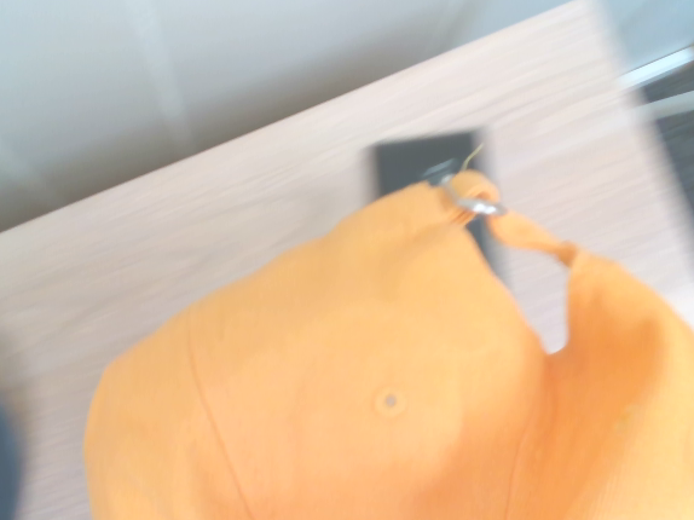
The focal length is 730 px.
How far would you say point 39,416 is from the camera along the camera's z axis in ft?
1.24

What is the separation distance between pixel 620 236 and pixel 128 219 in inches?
10.86

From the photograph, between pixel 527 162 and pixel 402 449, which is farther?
pixel 527 162

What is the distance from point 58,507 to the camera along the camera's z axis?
374 mm

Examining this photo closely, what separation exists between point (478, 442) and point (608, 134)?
222 mm

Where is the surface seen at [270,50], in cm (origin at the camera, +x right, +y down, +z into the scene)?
(-5.1, -14.0, 49.3)

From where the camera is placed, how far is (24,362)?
0.38 metres

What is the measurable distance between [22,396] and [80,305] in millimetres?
54

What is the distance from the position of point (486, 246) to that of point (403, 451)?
157mm

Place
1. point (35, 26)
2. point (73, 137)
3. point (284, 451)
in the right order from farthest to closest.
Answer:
point (73, 137), point (35, 26), point (284, 451)

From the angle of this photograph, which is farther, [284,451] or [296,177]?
[296,177]

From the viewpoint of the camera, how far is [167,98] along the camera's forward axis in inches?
19.66

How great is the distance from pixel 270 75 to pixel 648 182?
0.26 metres

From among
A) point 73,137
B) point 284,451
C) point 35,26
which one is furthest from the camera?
point 73,137

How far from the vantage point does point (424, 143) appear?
1.369ft

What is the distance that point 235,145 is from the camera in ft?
1.34

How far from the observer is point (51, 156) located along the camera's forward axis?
51.1 centimetres

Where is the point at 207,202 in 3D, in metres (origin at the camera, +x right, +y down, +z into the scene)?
(-0.076, -0.031, 0.399)

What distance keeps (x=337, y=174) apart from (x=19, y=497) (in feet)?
0.77

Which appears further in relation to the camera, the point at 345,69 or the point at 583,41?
the point at 345,69

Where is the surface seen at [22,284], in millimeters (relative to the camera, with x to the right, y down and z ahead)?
(-168, 13, 383)

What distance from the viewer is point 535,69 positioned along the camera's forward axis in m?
0.43

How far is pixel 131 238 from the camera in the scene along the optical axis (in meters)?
0.39
